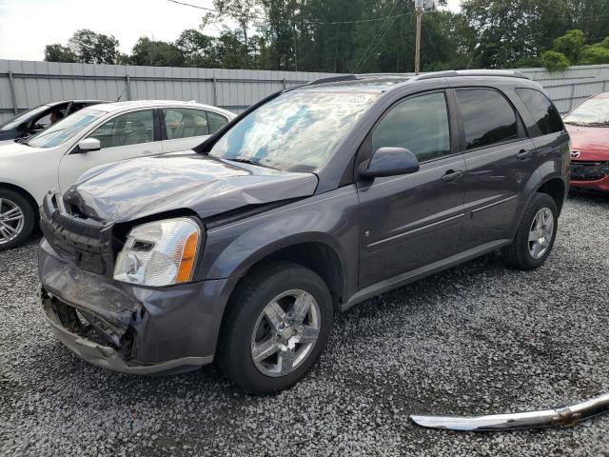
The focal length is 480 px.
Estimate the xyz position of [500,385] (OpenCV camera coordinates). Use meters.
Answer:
(1.18, 0.94, 2.89)

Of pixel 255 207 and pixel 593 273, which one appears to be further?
pixel 593 273

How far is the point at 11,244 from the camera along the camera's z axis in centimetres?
542

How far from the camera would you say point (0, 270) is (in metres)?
4.78

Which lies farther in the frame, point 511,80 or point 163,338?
point 511,80

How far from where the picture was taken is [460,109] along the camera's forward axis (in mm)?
3762

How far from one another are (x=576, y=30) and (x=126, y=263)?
171ft

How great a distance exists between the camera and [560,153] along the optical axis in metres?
4.61

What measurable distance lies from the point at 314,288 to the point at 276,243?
1.32ft

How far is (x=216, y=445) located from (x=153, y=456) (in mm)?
302

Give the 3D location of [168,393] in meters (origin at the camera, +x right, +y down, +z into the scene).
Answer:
(-0.80, 0.97, 2.81)

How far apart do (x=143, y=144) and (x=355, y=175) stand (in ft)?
13.5

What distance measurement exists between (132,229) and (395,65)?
56904 mm

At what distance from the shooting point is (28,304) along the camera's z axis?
13.1 feet

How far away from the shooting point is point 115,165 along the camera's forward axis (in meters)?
3.44

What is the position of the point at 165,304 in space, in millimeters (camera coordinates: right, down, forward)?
(-669, 363, 2301)

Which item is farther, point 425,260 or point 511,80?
point 511,80

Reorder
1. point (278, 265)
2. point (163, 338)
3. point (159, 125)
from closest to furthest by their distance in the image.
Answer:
1. point (163, 338)
2. point (278, 265)
3. point (159, 125)

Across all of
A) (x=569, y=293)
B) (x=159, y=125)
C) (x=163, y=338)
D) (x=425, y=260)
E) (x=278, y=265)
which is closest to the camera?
(x=163, y=338)

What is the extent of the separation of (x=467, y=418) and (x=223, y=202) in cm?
174

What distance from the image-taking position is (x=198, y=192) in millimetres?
2615

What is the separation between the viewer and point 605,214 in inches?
271

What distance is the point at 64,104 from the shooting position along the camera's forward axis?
8.55 metres
